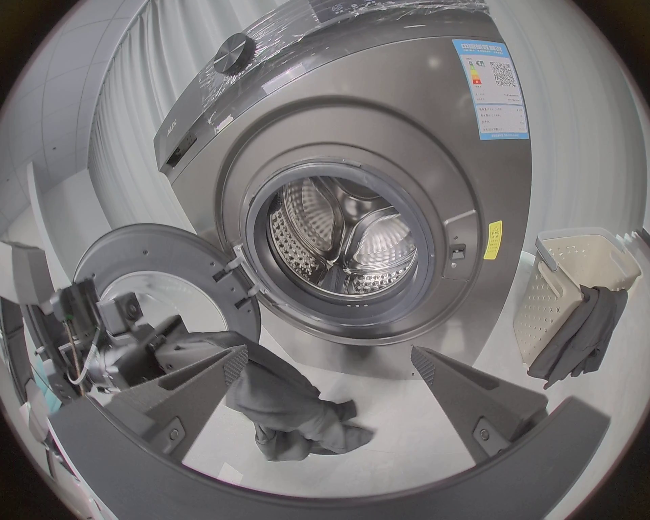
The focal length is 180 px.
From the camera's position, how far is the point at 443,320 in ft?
0.893

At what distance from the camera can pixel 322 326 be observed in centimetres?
40.8

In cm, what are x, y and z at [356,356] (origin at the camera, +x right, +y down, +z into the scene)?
(8.5, 26.3, 43.7)

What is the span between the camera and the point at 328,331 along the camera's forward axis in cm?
41.0

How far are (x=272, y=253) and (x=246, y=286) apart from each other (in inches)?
3.65

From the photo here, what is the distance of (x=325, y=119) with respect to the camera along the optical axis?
6.60 inches

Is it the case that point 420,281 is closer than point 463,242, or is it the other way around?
point 463,242

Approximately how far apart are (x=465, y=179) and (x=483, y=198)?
0.108ft

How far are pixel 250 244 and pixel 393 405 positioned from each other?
0.590 metres

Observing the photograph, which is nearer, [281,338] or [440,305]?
[440,305]

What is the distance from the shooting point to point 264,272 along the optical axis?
36.0cm

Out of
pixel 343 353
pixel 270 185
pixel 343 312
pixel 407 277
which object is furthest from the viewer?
pixel 343 353

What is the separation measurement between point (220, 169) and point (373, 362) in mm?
556

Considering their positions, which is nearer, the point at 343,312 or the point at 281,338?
the point at 343,312

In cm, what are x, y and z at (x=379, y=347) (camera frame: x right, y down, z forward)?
(12.6, 20.6, 37.7)

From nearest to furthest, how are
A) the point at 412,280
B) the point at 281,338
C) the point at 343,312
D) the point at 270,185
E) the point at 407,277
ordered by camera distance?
the point at 270,185 < the point at 412,280 < the point at 407,277 < the point at 343,312 < the point at 281,338

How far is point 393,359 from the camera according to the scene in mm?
391

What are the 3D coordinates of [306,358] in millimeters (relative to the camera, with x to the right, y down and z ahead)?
(-66, 342, 561)

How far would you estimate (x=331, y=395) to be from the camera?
1.651 ft

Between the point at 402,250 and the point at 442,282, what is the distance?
0.318m

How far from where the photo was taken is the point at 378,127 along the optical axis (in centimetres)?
15.7

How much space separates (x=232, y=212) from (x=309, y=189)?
305 mm

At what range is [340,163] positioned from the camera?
192 millimetres
